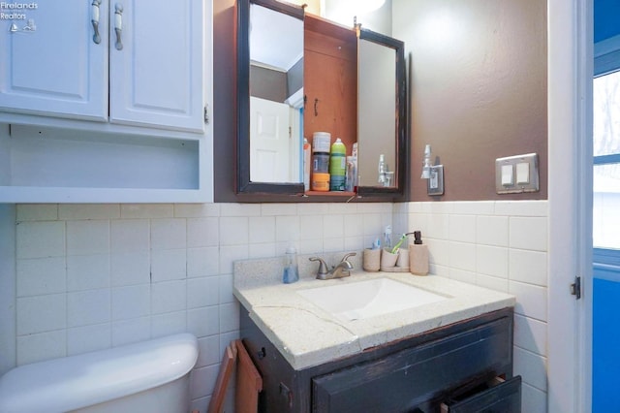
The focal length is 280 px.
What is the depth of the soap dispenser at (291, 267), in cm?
112.9
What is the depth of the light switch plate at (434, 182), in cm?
123.4
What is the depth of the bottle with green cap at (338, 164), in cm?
123.6
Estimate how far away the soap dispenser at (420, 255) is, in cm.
122.3
